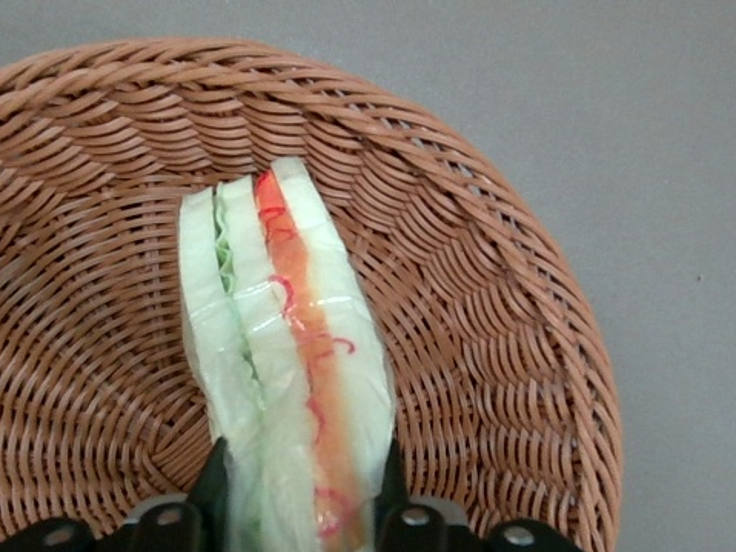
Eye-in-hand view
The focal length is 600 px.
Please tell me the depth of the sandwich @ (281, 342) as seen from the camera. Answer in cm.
14.8 centimetres.
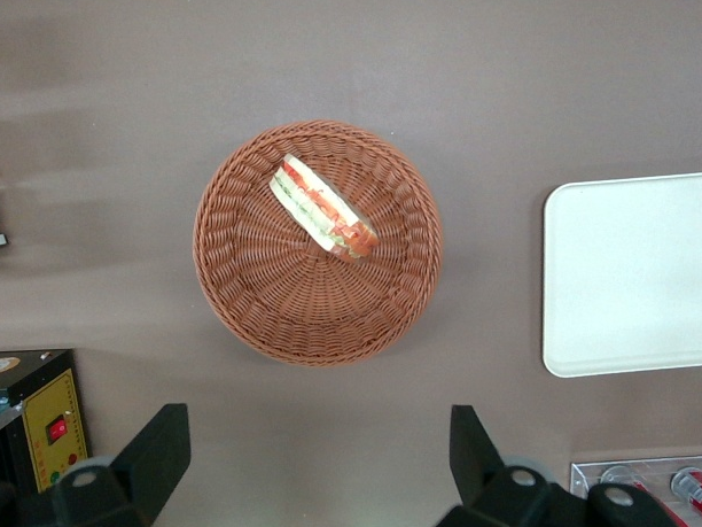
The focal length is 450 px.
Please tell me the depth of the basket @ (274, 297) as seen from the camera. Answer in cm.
57.9 centimetres.
